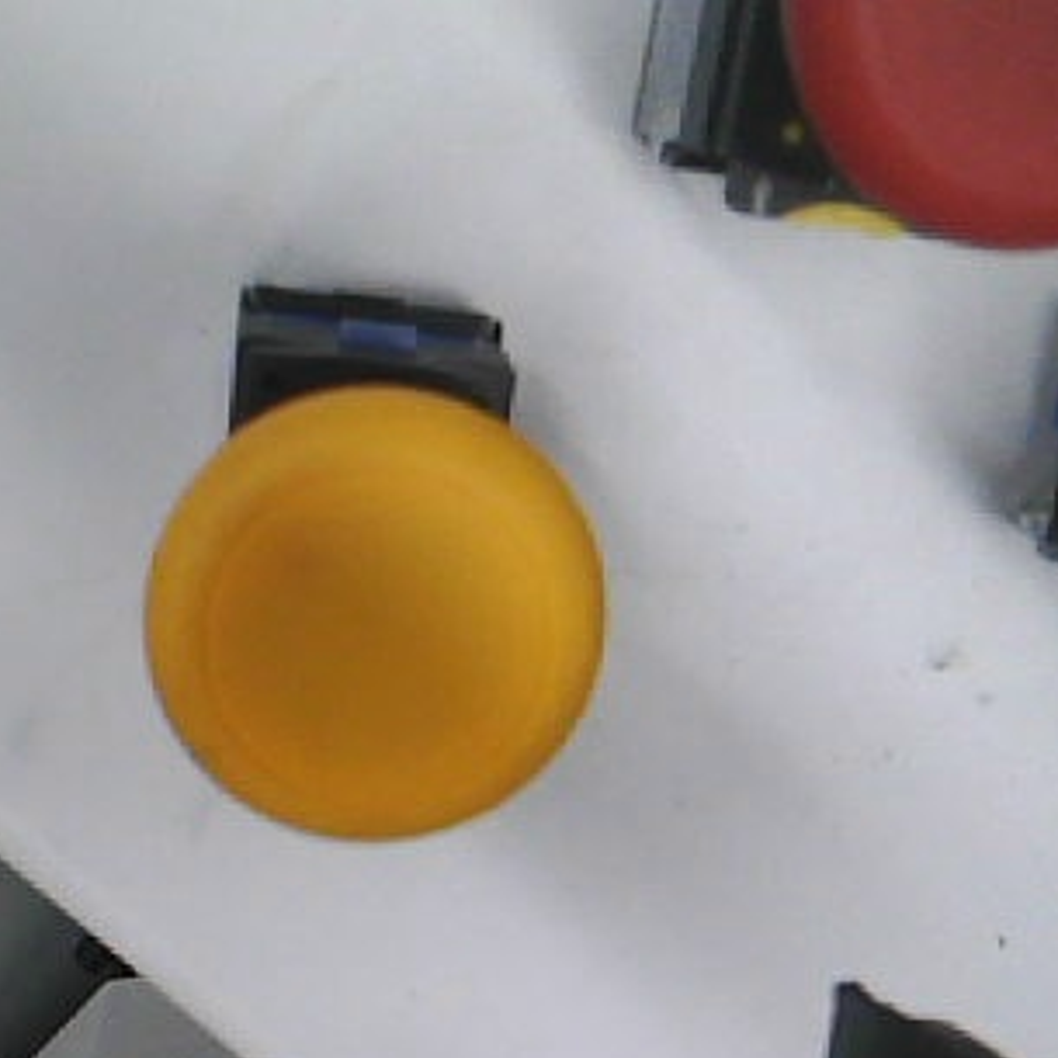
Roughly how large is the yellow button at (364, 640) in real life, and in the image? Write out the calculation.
Physical size ≈ 3.8 cm
Endpoints: (292, 823), (459, 404)
Size in pixels = √((459 - 292)² + (823 - 404)²) = 451 px
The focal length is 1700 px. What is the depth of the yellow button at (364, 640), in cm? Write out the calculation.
Depth = focal length × physical size / size in pixels = 1700 × 3.8 / 451 = 14.3 cm
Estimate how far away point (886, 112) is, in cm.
12.6
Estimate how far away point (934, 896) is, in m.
0.235
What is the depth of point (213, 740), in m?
0.142
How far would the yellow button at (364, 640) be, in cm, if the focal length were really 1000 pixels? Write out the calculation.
Depth = focal length × physical size / size in pixels = 1000 × 3.8 / 451 = 8.4 cm
